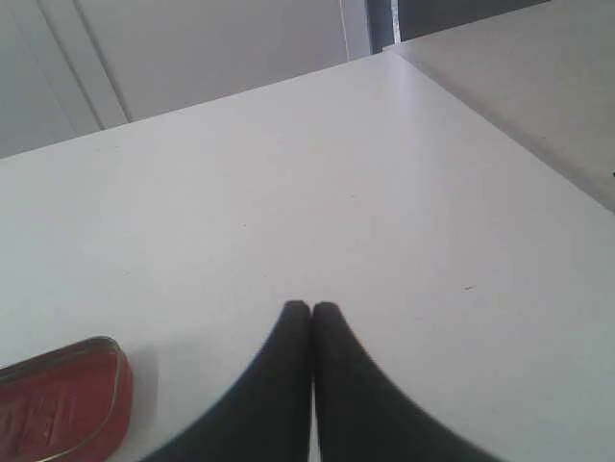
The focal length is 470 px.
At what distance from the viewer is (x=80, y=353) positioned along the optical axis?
1.002 feet

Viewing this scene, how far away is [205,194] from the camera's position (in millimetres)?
498

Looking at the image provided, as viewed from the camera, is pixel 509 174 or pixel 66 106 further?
pixel 66 106

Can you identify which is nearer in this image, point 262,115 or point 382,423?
point 382,423

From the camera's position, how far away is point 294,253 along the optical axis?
1.293 feet

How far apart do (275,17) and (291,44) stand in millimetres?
70

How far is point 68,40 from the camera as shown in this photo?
101.8cm

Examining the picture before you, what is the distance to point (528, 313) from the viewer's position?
12.12 inches

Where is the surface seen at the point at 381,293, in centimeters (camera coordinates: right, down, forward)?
(5.4, 5.8, 34.1)

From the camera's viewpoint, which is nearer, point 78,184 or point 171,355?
point 171,355

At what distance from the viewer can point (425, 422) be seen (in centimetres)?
6.8

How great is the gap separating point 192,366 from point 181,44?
2.994ft

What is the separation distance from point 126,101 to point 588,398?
108.9 cm

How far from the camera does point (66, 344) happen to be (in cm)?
35.8

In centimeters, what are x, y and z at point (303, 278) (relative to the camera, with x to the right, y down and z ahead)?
(-0.2, 5.2, 36.8)

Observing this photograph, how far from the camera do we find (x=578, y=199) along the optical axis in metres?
0.390

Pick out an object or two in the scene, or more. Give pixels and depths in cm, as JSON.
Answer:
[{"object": "white counter", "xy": [364, 192], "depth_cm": 44.6}, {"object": "red tin", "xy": [52, 409], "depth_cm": 29.2}]

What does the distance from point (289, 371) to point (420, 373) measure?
224mm
